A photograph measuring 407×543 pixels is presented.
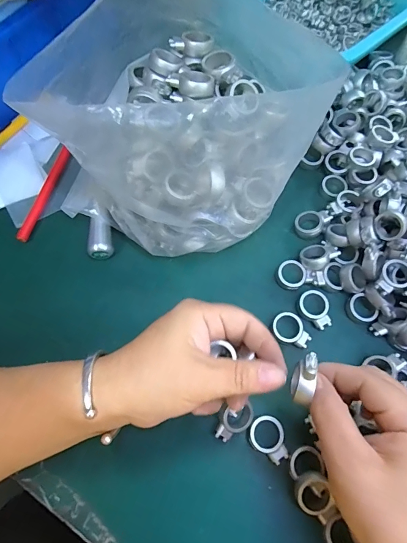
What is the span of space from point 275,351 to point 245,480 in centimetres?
11.1

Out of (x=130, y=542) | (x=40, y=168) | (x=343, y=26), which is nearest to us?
(x=130, y=542)

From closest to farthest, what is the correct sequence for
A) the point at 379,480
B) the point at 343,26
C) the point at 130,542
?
1. the point at 379,480
2. the point at 130,542
3. the point at 343,26

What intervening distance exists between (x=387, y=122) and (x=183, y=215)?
25.3cm

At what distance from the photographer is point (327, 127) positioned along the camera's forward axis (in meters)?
0.359

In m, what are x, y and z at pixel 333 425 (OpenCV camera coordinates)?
(0.072, 0.085, 0.200)

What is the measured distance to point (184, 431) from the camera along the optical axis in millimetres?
275

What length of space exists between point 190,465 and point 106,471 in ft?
0.201

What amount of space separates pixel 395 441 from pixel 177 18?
312mm

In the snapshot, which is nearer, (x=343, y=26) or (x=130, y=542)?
(x=130, y=542)

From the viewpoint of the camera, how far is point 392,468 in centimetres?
18.4

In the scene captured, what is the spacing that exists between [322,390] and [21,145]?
344mm

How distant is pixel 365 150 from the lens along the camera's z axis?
346 mm

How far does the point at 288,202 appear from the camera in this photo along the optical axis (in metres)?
0.351

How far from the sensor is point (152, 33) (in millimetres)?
277

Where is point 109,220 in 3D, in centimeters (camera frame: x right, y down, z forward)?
(-8.3, -4.5, 32.2)

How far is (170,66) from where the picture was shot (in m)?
0.265

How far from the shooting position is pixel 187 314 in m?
0.226

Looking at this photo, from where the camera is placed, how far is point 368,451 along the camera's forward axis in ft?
0.625

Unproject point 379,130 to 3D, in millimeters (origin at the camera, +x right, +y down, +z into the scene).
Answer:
(173, -139, 351)

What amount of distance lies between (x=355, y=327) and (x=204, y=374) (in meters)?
0.165

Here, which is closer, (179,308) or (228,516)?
(179,308)

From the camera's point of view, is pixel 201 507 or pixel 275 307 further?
pixel 275 307
